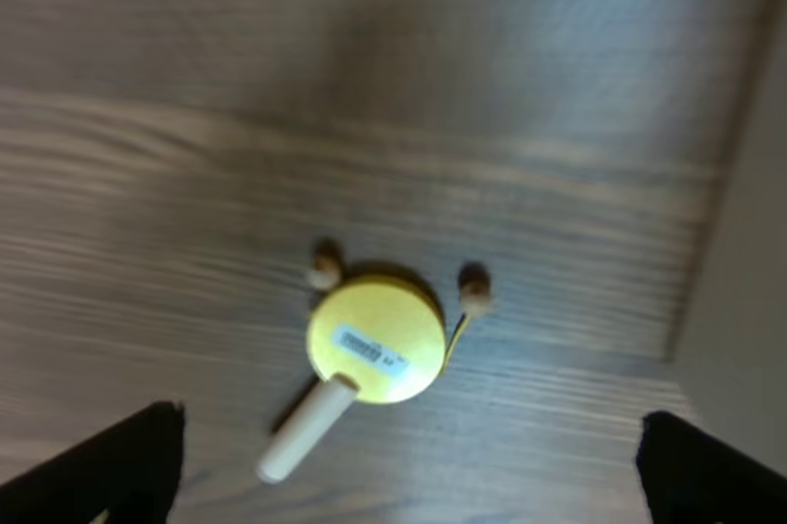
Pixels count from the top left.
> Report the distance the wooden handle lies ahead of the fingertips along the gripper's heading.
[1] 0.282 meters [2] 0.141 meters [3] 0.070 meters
3
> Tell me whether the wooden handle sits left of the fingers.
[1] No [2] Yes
2
